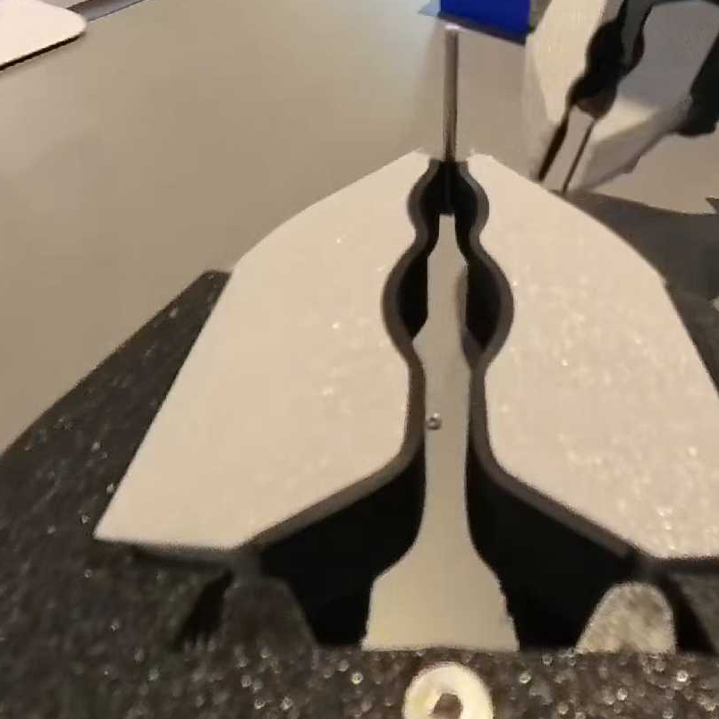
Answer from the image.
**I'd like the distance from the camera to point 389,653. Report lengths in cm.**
6 cm

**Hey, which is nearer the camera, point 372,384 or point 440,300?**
point 372,384

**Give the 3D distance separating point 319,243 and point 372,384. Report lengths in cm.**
3 cm

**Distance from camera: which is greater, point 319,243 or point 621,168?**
point 621,168

